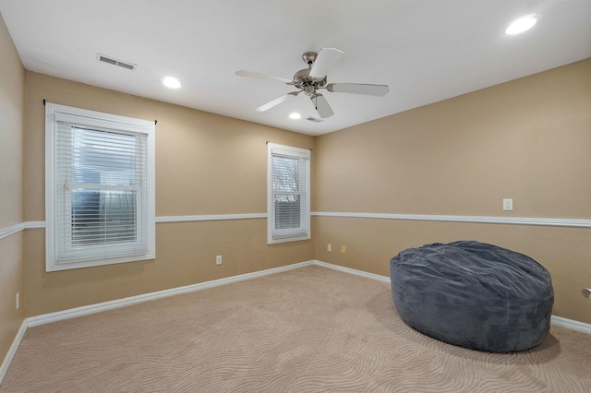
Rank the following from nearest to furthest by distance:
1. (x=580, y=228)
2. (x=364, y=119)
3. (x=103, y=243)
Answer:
(x=580, y=228) < (x=103, y=243) < (x=364, y=119)

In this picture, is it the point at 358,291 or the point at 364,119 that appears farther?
the point at 364,119

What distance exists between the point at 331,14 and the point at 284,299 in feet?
9.57

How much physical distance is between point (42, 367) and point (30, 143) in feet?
6.60

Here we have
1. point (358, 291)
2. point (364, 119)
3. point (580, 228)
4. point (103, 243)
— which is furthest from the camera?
point (364, 119)

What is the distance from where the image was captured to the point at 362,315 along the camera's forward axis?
9.05 ft

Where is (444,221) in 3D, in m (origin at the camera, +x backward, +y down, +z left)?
(-3.33, 0.32, -1.91)

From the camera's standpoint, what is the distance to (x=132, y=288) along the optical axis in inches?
121

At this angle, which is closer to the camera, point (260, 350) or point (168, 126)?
point (260, 350)

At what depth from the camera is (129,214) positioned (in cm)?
311

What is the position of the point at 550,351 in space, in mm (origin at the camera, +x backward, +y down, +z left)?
(-2076, 1233, -2035)

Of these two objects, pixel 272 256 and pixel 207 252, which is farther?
pixel 272 256

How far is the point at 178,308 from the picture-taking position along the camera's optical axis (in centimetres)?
293

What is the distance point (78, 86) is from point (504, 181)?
15.5ft

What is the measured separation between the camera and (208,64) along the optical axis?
245 cm

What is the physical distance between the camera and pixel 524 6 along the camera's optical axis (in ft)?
5.71

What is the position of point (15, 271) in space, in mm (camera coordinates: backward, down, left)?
(-2215, 640, 2383)

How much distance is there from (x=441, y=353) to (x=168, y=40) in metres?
3.31

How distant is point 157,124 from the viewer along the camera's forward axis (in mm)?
3281

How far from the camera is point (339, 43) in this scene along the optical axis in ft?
6.99

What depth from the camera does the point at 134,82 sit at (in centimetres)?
280

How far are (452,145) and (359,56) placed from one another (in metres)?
1.80

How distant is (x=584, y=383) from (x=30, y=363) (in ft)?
12.7
